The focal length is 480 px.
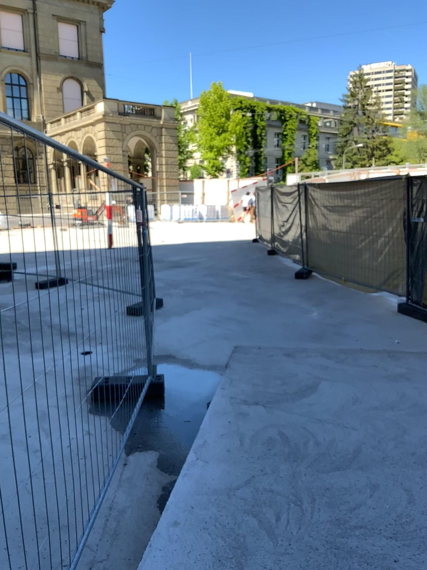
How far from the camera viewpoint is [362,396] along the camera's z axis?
4.07 meters

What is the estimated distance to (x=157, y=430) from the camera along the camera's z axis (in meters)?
3.84

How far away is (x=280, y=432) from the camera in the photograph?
3.41m

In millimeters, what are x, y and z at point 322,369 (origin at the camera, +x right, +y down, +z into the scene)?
(1076, 858, 4770)

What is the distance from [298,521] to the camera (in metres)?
2.39

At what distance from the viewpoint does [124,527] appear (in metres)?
2.66

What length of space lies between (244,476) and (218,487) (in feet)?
0.64

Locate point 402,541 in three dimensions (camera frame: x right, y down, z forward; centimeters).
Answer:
(88, 121, 225)

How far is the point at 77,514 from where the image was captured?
8.91 ft

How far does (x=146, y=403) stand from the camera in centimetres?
433

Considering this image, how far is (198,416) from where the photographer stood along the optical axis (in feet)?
13.2

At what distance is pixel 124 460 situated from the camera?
11.1ft

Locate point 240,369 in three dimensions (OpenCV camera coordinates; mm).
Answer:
(262, 875, 4863)

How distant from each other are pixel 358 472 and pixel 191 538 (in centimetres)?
113
